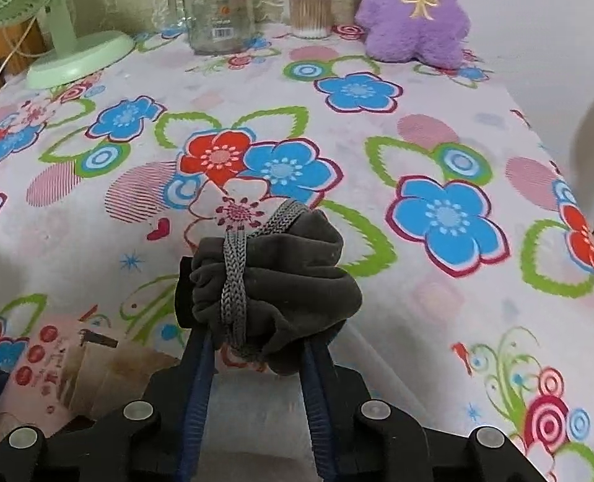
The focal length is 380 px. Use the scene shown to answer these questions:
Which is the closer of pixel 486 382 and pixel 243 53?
pixel 486 382

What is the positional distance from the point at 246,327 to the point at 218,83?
31.2 cm

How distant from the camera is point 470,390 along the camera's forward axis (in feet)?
0.510

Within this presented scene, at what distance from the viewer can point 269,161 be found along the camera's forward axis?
10.53 inches

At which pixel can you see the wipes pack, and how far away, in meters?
[48, 363], 0.120 meters

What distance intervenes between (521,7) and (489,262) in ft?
1.636

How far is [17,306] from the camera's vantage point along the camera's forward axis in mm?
182

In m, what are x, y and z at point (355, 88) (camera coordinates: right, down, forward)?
(0.059, -0.147, 0.347)

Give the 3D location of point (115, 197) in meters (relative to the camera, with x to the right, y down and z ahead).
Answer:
(-0.127, -0.031, 0.245)

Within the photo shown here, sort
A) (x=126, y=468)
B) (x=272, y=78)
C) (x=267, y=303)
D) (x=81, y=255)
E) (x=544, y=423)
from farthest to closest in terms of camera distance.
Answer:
(x=272, y=78), (x=81, y=255), (x=544, y=423), (x=267, y=303), (x=126, y=468)

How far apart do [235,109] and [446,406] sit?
0.283 meters

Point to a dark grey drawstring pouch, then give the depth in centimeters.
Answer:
[277, 276], 12.1 centimeters

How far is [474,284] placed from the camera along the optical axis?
0.640 ft

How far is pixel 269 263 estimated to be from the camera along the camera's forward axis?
0.416 feet

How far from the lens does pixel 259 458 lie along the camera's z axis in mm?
138

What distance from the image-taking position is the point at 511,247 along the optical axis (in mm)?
213

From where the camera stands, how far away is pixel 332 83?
35.5cm

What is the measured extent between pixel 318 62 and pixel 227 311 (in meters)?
0.355

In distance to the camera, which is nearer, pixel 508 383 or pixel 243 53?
pixel 508 383
